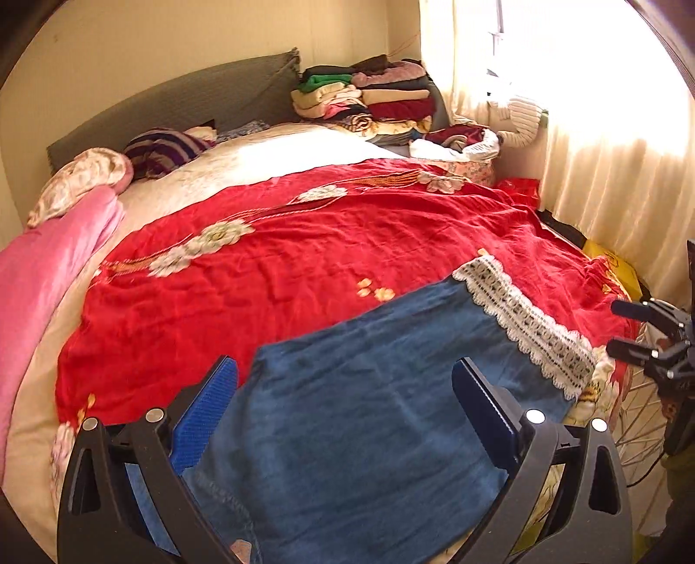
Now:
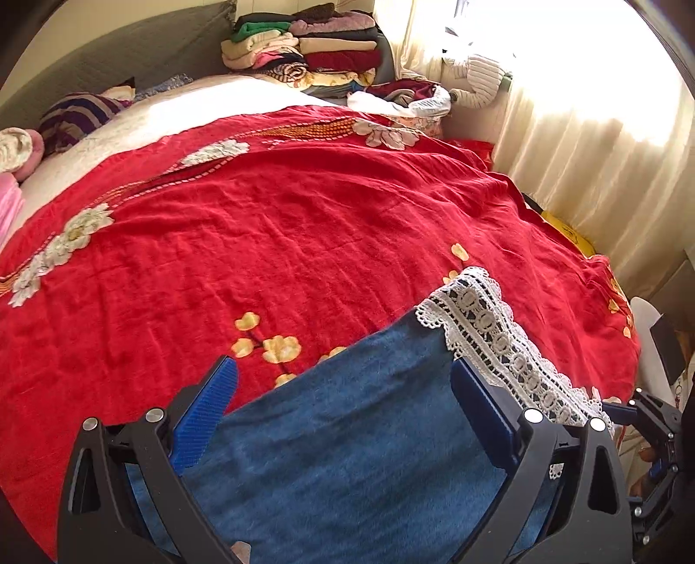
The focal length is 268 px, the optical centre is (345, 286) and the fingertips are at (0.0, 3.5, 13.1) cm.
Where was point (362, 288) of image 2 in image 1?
[426, 268]
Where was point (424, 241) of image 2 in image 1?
[461, 246]
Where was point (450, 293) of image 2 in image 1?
[470, 265]
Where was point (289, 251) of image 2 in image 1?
[384, 252]
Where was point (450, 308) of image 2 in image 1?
[471, 272]
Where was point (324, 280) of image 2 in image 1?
[406, 266]
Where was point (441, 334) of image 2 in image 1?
[464, 284]
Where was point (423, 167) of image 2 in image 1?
[465, 205]
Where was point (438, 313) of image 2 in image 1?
[464, 274]
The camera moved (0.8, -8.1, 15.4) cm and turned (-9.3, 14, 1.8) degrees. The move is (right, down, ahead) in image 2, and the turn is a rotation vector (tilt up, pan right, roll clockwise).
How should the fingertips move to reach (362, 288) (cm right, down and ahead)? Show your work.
Match in image 1: (426, 268)
Lens distortion: small
Without the rotation = (426, 268) rotated by (9.3, -14, -1.8) degrees = (358, 223)
Shift in y = 223 − 288 = -65 px
Pixels from centre = 223 − 286 = -63 px
Depth = (focal length × move down − pixels from centre × move ahead) ÷ shift = (268 × (-8.1) − (-63) × 15.4) ÷ (-65) = (-2170.8 − (-970.2)) ÷ (-65) = -1200.6 ÷ (-65) = 18.5 cm
Right of the camera = (x − centre x) × depth ÷ focal length = (362 − 345) × 18.5 ÷ 268 = 1.2 cm
Down from the camera = (y − centre y) × depth ÷ focal length = (288 − 286) × 18.5 ÷ 268 = 0.1 cm
Offset = (right, down, depth) − fingertips = (1.2, 0.1, 18.5) − (0.0, 3.5, 13.1) = (1.2, -3.4, 5.4) cm
Would closing now pinch that exact spot? no
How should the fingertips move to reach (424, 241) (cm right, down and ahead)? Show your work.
Match in image 1: (461, 246)
Lens distortion: too large to triangulate
Depth ≈ 21.5 cm
Right of the camera ≈ 6.6 cm
Down from the camera ≈ -3.8 cm
Offset = (right, down, depth) − fingertips = (6.6, -3.8, 21.5) − (0.0, 3.5, 13.1) = (6.6, -7.3, 8.4) cm
Would closing now pinch that exact spot? no
